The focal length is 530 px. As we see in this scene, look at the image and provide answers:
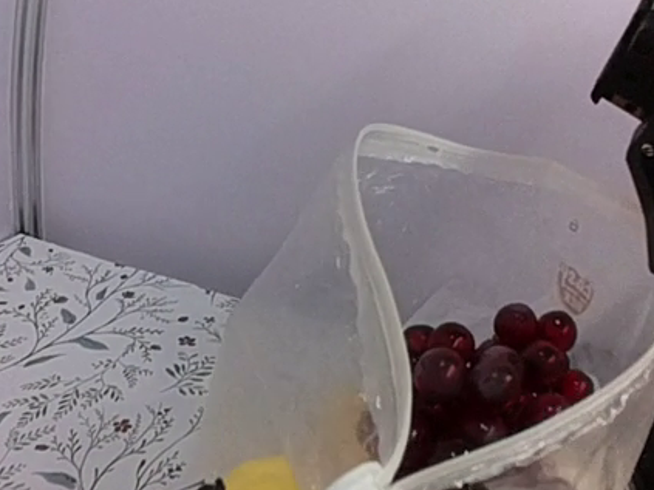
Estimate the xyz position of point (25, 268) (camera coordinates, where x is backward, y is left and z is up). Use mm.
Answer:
(-540, 347, -27)

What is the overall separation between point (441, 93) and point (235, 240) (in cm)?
28.5

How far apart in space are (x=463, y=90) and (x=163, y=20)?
1.118ft

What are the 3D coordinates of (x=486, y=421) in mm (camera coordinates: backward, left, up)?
(-175, -56, -63)

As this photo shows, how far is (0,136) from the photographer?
583 millimetres

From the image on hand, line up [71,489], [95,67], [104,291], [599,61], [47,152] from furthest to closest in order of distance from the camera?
1. [47,152]
2. [95,67]
3. [104,291]
4. [599,61]
5. [71,489]

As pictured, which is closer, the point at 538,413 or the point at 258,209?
the point at 538,413

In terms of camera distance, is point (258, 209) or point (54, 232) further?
point (54, 232)

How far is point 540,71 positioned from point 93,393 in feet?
1.662

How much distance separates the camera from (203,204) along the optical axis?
0.604 metres

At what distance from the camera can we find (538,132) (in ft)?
1.652

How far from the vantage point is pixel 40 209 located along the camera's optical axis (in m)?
0.659

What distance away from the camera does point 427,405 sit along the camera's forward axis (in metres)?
0.185

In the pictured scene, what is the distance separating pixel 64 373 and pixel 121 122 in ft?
1.063

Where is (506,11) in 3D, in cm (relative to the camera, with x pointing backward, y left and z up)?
(-47.1, -17.8, 23.4)

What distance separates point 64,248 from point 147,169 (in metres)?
0.147

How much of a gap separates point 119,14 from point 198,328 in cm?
37.6

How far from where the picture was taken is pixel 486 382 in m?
0.179

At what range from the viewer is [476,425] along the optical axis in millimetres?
174

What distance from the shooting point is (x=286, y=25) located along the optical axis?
1.707 ft

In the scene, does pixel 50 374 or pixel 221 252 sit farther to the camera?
pixel 221 252

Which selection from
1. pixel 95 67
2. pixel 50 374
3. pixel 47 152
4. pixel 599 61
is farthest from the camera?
pixel 47 152

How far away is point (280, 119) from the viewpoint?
554 mm
